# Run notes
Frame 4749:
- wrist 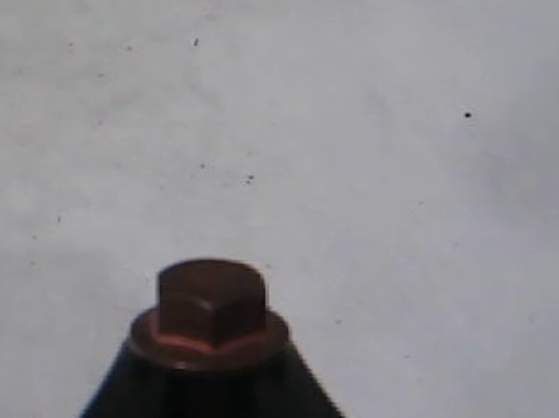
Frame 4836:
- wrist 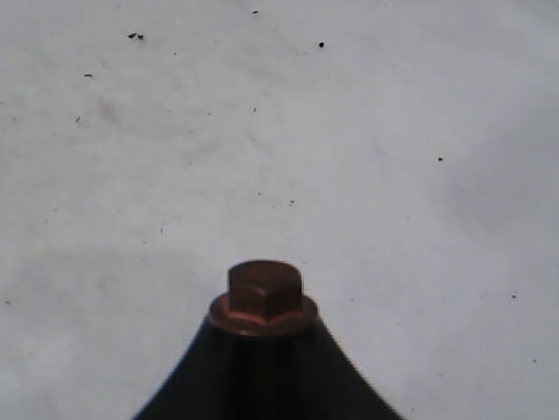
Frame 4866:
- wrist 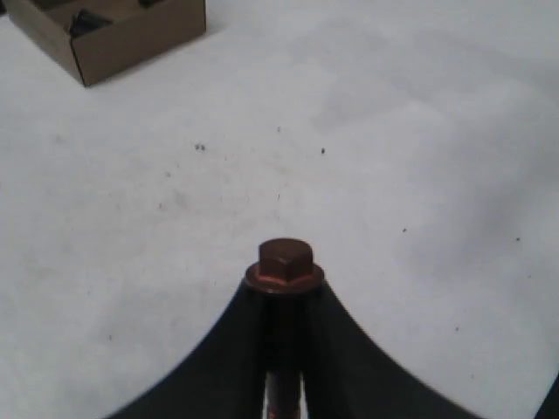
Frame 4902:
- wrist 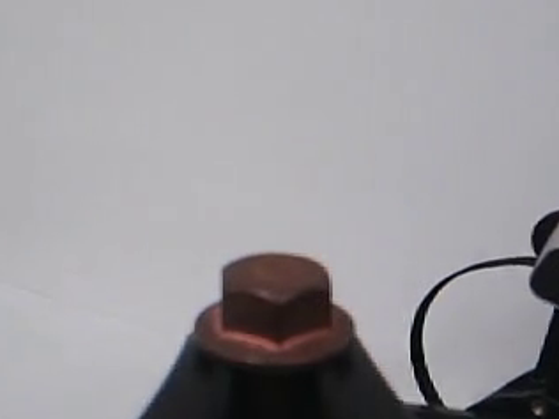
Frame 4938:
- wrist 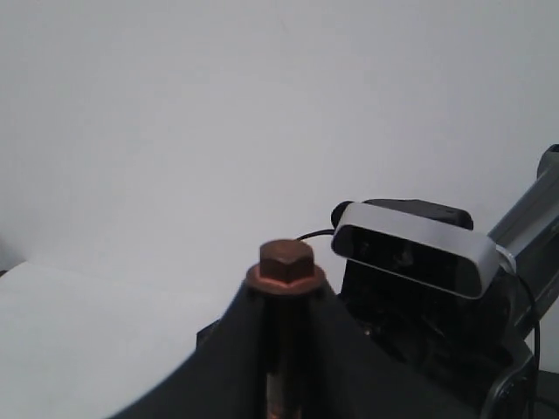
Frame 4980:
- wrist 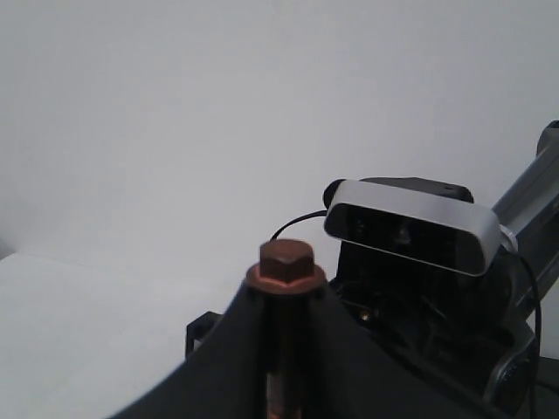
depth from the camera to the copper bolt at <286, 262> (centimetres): 10.2
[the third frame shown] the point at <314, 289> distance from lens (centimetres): 10.4
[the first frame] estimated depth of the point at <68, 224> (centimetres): 26.6
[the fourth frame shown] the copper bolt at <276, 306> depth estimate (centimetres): 10.4
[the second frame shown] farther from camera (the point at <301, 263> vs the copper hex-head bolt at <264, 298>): point at <301, 263>
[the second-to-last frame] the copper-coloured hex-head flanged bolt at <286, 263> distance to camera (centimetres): 10.4
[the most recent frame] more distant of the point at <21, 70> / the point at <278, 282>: point at <21, 70>
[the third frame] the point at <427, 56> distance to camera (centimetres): 47.7
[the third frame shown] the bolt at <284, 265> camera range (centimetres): 10.1
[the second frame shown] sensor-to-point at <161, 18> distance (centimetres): 34.3
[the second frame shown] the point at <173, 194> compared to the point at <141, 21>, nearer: point at <173, 194>
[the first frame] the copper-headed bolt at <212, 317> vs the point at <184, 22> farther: point at <184, 22>
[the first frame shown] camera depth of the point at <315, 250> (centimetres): 27.5
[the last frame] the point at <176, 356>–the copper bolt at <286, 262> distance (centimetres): 48.6
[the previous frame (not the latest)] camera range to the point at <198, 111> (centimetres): 69.0
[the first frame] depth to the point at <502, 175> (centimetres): 30.1
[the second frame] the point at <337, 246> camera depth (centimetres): 27.4
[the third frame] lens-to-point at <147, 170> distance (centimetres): 34.9
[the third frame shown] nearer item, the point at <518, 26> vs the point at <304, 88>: point at <304, 88>
